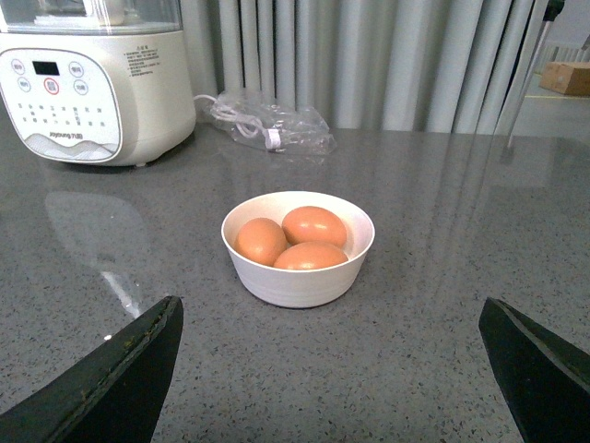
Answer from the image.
Query: distance the grey curtain at pixel (x=369, y=55) and the spot at pixel (x=114, y=292)
Result: Straight line: 0.571m.
Query: The white bowl at pixel (x=300, y=281) from the spot at pixel (x=224, y=293), distance?
Result: Roughly 0.075m.
Query: Which sits closer to the camera, the grey curtain at pixel (x=369, y=55) or the white bowl at pixel (x=300, y=281), in this frame?
Result: The white bowl sits closer.
Query: Ranking the spot at pixel (x=533, y=17) and the spot at pixel (x=114, y=292) by distance from the camera, which comes out farther?
Result: My answer is the spot at pixel (x=533, y=17).
